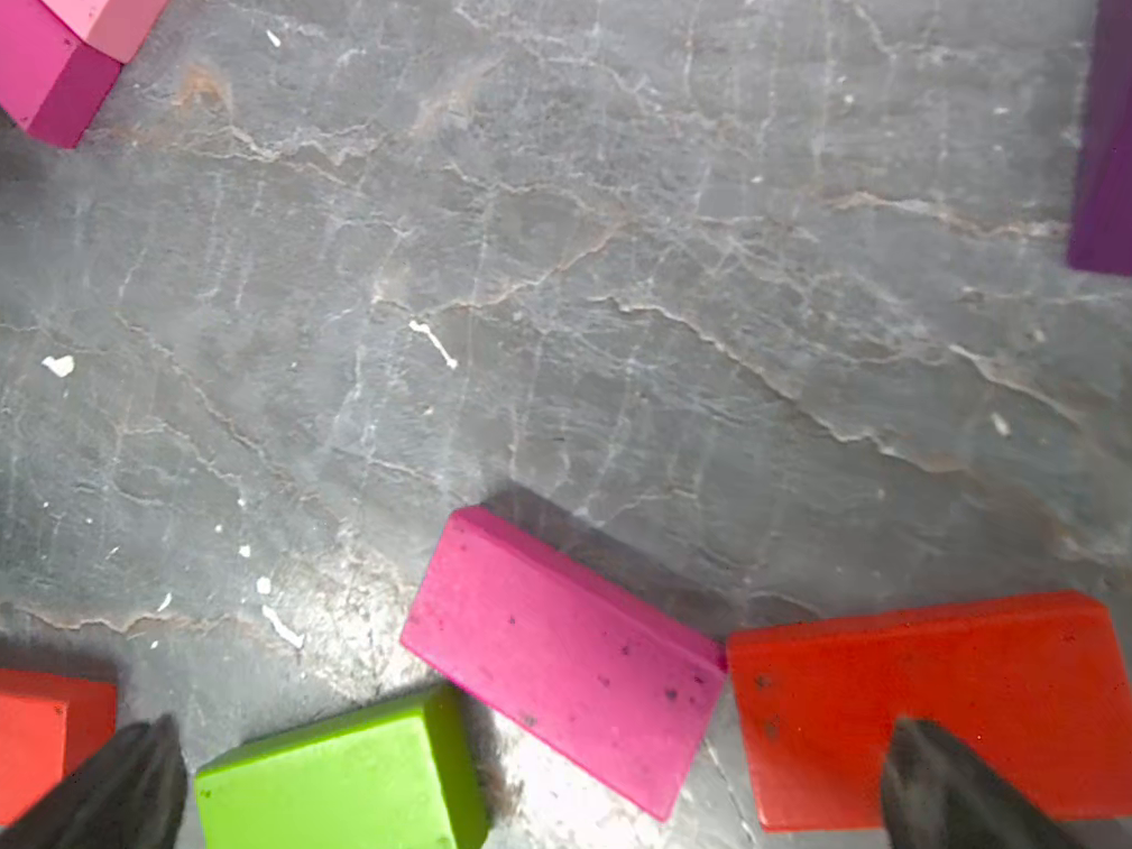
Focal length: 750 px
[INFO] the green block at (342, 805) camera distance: 15.5 cm
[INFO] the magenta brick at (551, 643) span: 5.9 cm
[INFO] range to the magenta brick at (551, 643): 14.5 cm
